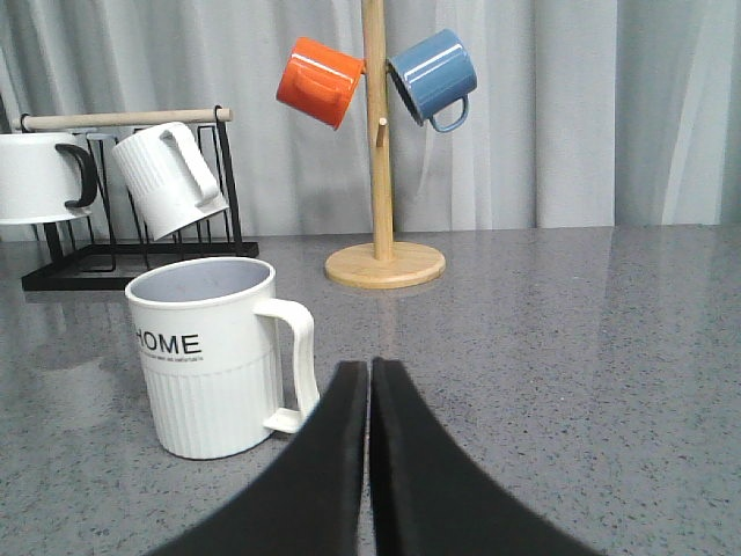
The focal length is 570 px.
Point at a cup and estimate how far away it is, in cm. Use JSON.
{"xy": [170, 182], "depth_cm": 56.0}
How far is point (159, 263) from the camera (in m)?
0.663
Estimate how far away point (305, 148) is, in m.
0.773
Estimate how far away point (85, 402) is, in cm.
39.3
